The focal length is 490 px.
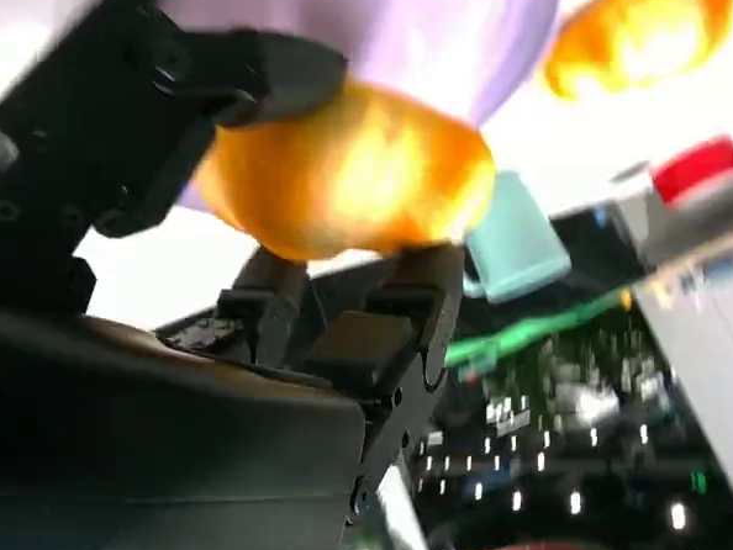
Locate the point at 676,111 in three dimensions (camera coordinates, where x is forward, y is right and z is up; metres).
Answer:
(0.429, 0.279, 0.147)

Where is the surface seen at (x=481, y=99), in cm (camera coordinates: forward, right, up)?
(26.3, 6.3, 9.6)

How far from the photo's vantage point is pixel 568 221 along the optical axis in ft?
3.19

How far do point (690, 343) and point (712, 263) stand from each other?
1.310 feet

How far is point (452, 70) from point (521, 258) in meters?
0.21

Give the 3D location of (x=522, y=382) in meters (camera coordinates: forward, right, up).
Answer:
(3.756, 1.222, -0.848)

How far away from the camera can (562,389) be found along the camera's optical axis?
373.0cm

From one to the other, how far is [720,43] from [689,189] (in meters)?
0.36

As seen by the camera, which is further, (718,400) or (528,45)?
(718,400)

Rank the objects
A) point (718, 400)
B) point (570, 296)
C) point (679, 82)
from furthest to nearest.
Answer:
point (718, 400)
point (570, 296)
point (679, 82)

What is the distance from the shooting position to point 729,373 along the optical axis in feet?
6.12

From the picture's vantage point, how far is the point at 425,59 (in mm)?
221

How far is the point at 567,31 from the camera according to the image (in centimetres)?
25.5

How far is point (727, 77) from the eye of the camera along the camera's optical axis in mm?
394

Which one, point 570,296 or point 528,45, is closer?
point 528,45

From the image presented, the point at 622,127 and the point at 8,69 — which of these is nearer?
the point at 8,69

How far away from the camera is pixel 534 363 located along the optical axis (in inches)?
149.83

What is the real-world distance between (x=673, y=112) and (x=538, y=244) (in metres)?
0.18

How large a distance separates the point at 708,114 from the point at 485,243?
0.27m

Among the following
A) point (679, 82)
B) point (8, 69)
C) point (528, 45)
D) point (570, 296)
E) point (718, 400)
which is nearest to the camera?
point (8, 69)

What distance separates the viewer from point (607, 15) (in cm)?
24.2

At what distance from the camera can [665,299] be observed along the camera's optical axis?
6.479 feet

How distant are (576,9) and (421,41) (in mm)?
97
